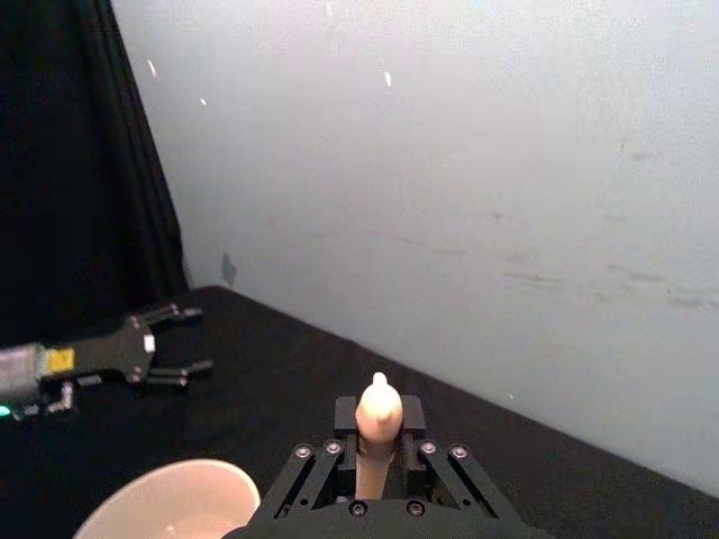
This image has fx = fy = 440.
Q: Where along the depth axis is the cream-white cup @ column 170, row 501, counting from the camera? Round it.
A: 36 centimeters
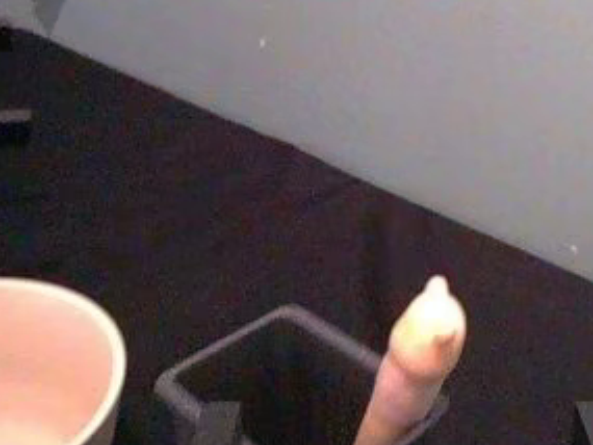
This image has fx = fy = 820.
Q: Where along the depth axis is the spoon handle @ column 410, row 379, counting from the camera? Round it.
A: 20 centimeters
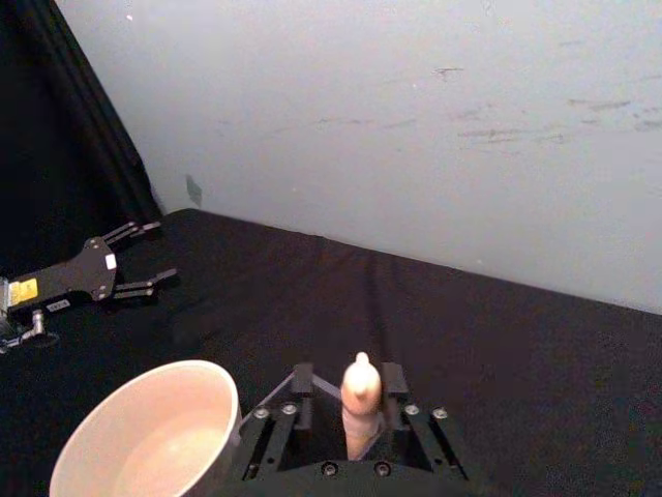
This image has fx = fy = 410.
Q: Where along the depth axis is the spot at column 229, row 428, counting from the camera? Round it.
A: 27 centimeters
